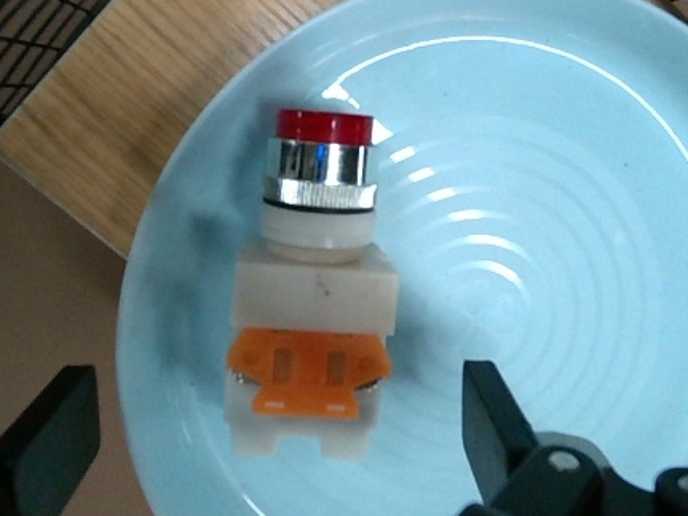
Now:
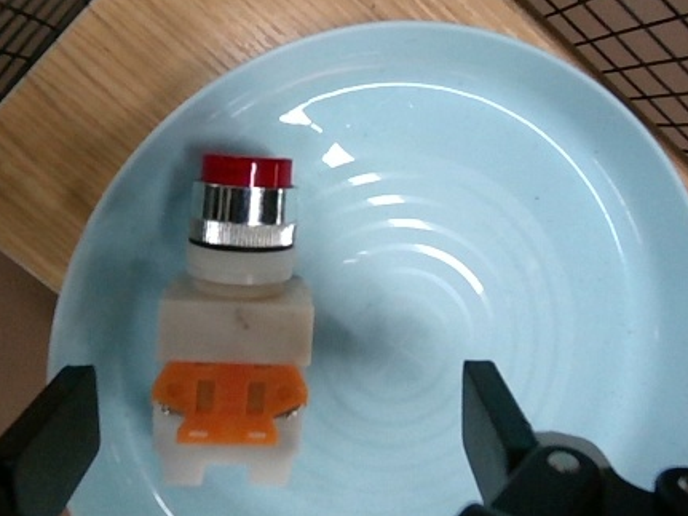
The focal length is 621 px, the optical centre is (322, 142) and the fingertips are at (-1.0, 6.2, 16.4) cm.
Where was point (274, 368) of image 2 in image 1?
[355, 338]
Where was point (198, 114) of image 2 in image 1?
[271, 68]
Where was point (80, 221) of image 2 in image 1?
[146, 180]
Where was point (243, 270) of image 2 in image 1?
[322, 233]
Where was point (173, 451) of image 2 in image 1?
[248, 421]
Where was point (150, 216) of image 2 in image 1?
[220, 176]
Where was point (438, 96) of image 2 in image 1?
[524, 52]
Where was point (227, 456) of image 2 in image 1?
[303, 428]
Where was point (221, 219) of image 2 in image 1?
[298, 178]
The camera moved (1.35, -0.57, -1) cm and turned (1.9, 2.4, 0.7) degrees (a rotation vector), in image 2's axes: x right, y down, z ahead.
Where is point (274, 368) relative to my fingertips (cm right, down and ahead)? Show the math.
Match in image 1: (355, 338)
Lens distortion: small
Without the rotation = (355, 338) rotated by (-1.9, -2.4, -0.7) degrees = (332, 360)
Disparity in x = 332 - 274 = 58 px
Pixels from centre = 332 - 322 = 10 px
Depth = (focal length * move right - pixels from centre * move ahead) / disparity = (621 * 1.35 - 10 * (-1)) / 58 = (838.35 - (-10)) / 58 = 848.35 / 58 = 14.6 cm
Right of the camera = (x - centre x) * depth / focal length = (274 - 322) * 14.6 / 621 = -1.1 cm
Down from the camera = (y - centre y) * depth / focal length = (368 - 142) * 14.6 / 621 = 5.3 cm
From the fingertips = (right, down, depth) - fingertips = (-1.1, 5.3, 14.6) - (-1.0, 6.2, 16.4) = (-0.1, -0.9, -1.8) cm
Between the fingers? maybe
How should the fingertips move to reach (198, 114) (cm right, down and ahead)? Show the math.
Match in image 1: (271, 68)
Lens distortion: small
Without the rotation = (271, 68) rotated by (-1.9, -2.4, -0.7) degrees = (244, 89)
Disparity in x = 244 - 198 = 46 px
Pixels from centre = 244 - 322 = -78 px
Depth = (focal length * move right - pixels from centre * move ahead) / disparity = (621 * 1.35 - (-78) * (-1)) / 46 = (838.35 - 78) / 46 = 760.35 / 46 = 16.5 cm
Right of the camera = (x - centre x) * depth / focal length = (198 - 322) * 16.5 / 621 = -3.3 cm
Down from the camera = (y - centre y) * depth / focal length = (114 - 142) * 16.5 / 621 = -0.7 cm
From the fingertips = (right, down, depth) - fingertips = (-3.3, -0.7, 16.5) - (-1.0, 6.2, 16.4) = (-2.3, -6.9, 0.1) cm
Between the fingers? no
